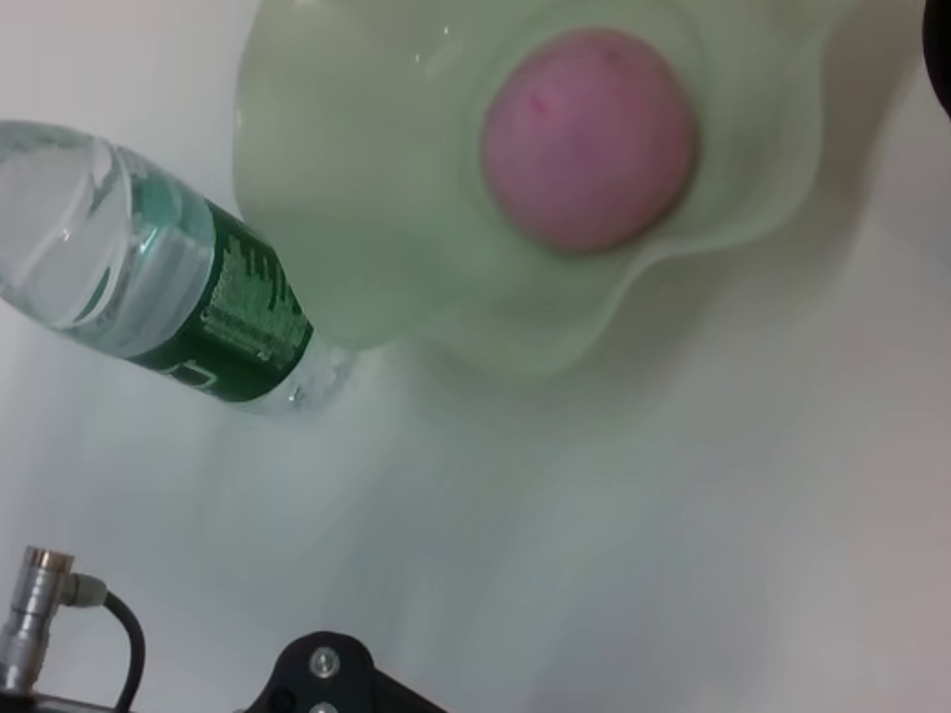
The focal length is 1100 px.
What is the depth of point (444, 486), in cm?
37.0
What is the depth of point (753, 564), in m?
0.31
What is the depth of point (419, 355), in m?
0.39
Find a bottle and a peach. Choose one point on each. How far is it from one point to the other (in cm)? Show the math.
Bottle: at (120, 246), depth ≈ 31.7 cm
Peach: at (590, 139), depth ≈ 32.1 cm
Offset across the image ≈ 13.9 cm
Depth offset = 32.1 − 31.7 = 0.4 cm
Straight-line distance = √(offset across the image² + depth offset²) = √(13.9² + 0.4²) = 13.9 cm
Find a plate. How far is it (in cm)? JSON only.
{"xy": [375, 246], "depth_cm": 37.3}
